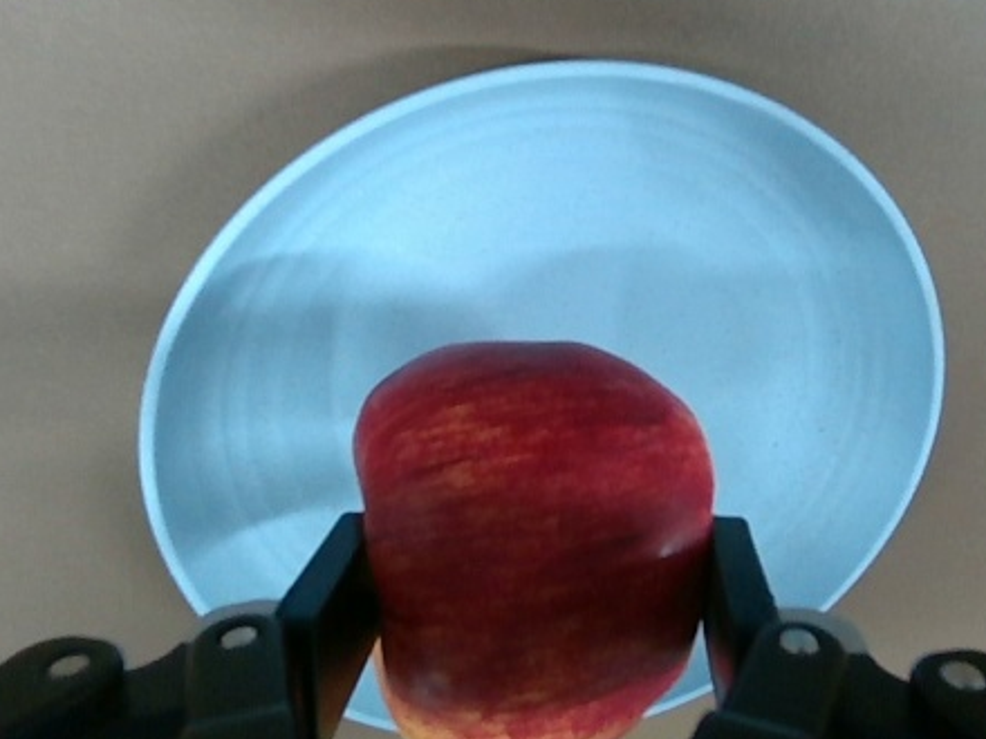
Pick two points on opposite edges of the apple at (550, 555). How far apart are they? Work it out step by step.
Real size: about 5.1 cm
Endpoints: (368, 555), (707, 555)
Size in pixels = 707 - 368 = 339 px
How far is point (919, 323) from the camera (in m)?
0.226
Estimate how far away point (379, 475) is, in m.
0.125
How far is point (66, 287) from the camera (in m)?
0.202
